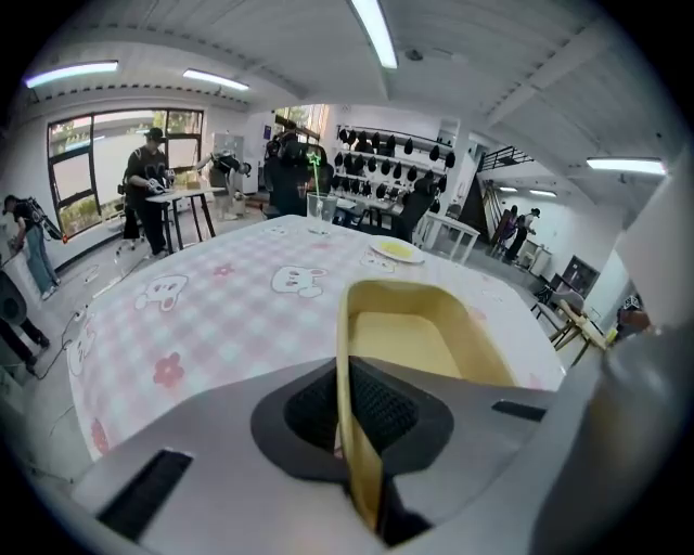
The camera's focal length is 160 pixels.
Input: what's the real distance the surface at 243,344 to the surface at 256,202
Round it.
Output: About 4.9 m, straight-line.
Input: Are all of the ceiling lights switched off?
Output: No, they are lit.
Input: Of the two, the surface at 363,139 and the pink checked cloth at 228,304, which one is farther back?
Output: It would be the surface at 363,139.
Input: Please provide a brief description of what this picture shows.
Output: A gripper holds the edge of a yellow container over a table covered with a checked, rabbit-patterned cloth, while several people work in the large room beyond.
